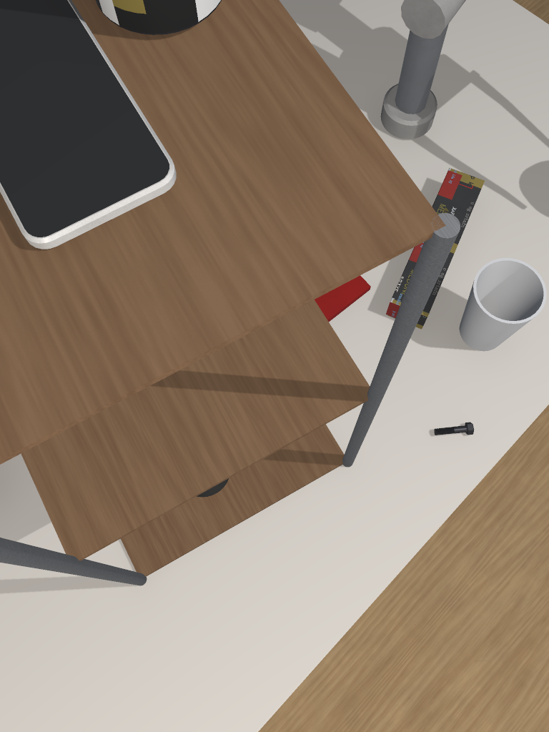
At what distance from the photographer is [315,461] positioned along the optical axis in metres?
0.774

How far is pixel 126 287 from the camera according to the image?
29.3cm

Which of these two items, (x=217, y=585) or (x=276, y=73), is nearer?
(x=276, y=73)

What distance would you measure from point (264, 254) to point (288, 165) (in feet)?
0.150

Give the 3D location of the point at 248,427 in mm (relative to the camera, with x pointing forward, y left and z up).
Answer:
(530, 20, -46)

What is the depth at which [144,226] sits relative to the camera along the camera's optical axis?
0.992ft

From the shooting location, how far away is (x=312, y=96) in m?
0.324

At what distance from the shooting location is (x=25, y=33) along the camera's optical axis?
0.328m

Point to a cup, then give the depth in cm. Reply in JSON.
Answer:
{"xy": [504, 300], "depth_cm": 79.8}

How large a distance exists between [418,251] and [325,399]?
351mm

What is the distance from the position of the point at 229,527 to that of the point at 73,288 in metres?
0.504

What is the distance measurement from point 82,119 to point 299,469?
1.719 ft

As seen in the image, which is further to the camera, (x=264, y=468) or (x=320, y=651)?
(x=264, y=468)

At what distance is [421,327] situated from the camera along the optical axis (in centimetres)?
82.4

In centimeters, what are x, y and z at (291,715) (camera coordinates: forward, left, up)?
(154.8, -3.7, -77.5)

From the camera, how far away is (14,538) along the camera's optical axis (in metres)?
0.756

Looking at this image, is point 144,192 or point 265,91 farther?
point 265,91

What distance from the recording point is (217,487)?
2.430ft
